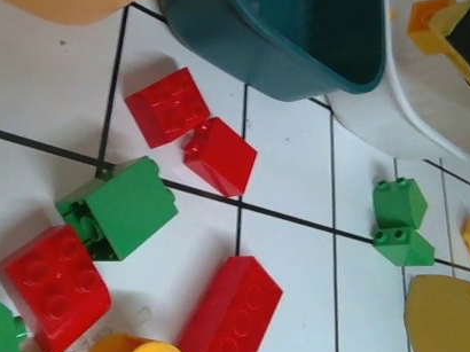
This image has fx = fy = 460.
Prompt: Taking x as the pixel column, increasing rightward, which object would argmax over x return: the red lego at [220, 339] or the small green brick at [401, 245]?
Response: The small green brick.

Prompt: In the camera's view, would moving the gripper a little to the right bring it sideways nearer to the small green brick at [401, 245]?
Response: Yes.

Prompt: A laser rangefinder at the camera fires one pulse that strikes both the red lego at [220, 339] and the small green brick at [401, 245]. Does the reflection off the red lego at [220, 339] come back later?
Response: No.

